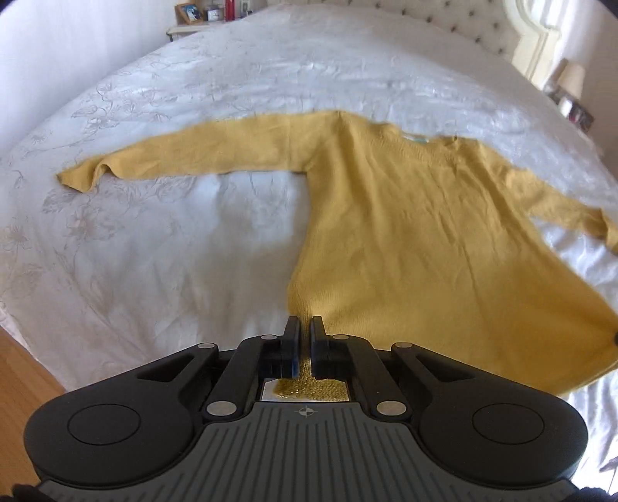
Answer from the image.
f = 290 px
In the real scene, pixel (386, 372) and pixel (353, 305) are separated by 189 mm, point to point.
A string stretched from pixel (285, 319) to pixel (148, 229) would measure 181 mm.
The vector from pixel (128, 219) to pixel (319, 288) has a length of 227 mm.
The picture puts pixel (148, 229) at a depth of 281 mm.
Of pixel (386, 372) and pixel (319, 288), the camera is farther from pixel (319, 288).
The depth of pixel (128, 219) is 281 mm.
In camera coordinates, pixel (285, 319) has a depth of 246 mm.
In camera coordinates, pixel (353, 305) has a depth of 264 mm.
